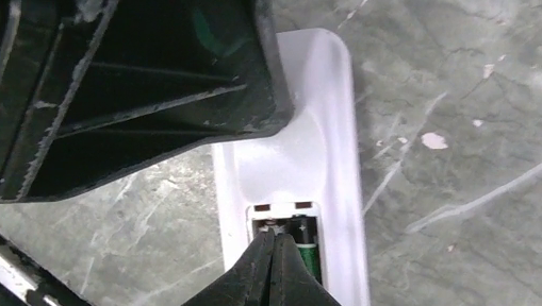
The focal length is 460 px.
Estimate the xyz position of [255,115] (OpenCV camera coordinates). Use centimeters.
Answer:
(-0.4, -1.0, 12.8)

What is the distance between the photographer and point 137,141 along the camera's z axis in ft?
0.36

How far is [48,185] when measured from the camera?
9.2cm

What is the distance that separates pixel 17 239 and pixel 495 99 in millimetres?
193

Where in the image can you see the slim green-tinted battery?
[309,251]

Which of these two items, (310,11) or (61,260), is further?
(61,260)

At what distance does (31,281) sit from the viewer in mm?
195

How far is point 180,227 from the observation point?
178 millimetres

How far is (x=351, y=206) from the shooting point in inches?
5.82

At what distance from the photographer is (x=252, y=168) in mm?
149

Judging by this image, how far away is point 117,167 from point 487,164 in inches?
4.64

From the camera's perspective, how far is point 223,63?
0.333 ft

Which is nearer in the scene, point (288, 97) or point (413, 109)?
point (288, 97)

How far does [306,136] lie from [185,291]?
0.269 feet

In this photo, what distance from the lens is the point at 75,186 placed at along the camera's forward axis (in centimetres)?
9.7

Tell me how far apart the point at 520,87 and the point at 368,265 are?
0.259ft

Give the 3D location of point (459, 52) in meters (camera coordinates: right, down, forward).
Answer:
(0.063, -0.033, 0.153)

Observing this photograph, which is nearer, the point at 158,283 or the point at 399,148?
the point at 399,148
